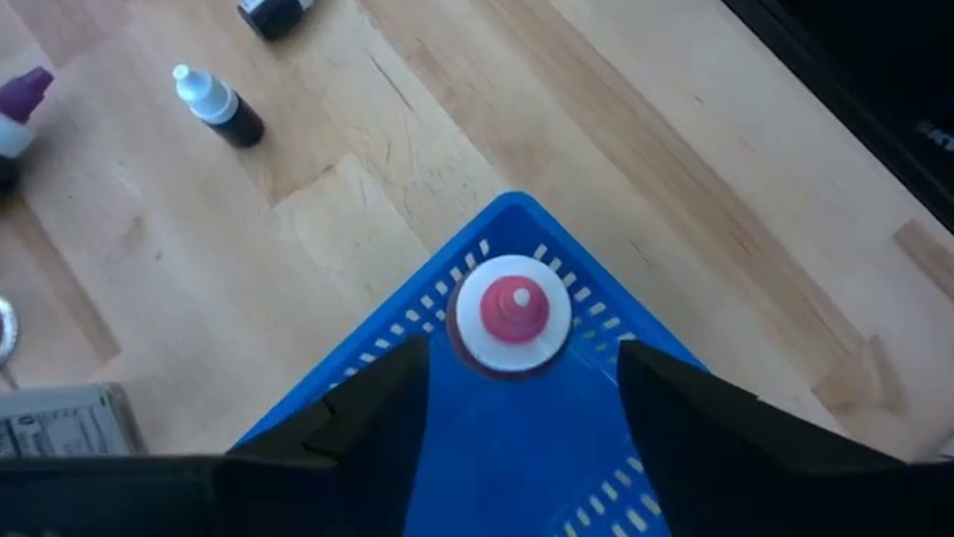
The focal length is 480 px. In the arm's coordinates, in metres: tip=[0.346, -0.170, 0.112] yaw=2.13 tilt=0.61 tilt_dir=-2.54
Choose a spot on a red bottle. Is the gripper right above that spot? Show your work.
Red bottle: pixel (512, 312)
Going straight down, the gripper lands at: (525, 357)
Error right in the image ~ -0.004 m
Error up in the image ~ 0.009 m
Image right, in the arm's axes = (cos(yaw), sin(yaw)) = (cos(2.13), sin(2.13)) = (-0.531, 0.848)
Image up, in the arm's axes = (-sin(yaw), cos(yaw)) = (-0.848, -0.531)
Move = error right * image right + error up * image up = -0.004 * (-0.531, 0.848) + 0.009 * (-0.848, -0.531) = (-0.006, -0.008) m
New position = tip + move = (0.346, -0.170) + (-0.006, -0.008) = (0.340, -0.178) m
Length of the move = sqrt((-0.006)**2 + (-0.008)**2) = 0.010 m
Lined up (within 0.02 m)? 0.010 < 0.02, so yes
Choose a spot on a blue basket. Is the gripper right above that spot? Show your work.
Blue basket: pixel (351, 358)
Going straight down, the gripper lands at: (525, 357)
Error right in the image ~ -0.053 m
Error up in the image ~ 0.004 m
Image right, in the arm's axes = (cos(yaw), sin(yaw)) = (cos(2.13), sin(2.13)) = (-0.531, 0.848)
Image up, in the arm's axes = (-sin(yaw), cos(yaw)) = (-0.848, -0.531)
Move = error right * image right + error up * image up = -0.053 * (-0.531, 0.848) + 0.004 * (-0.848, -0.531) = (0.025, -0.047) m
New position = tip + move = (0.346, -0.170) + (0.025, -0.047) = (0.371, -0.217) m
Length of the move = sqrt(0.025**2 + (-0.047)**2) = 0.053 m
Lined up (within 0.02 m)? 0.053 >= 0.02, so no
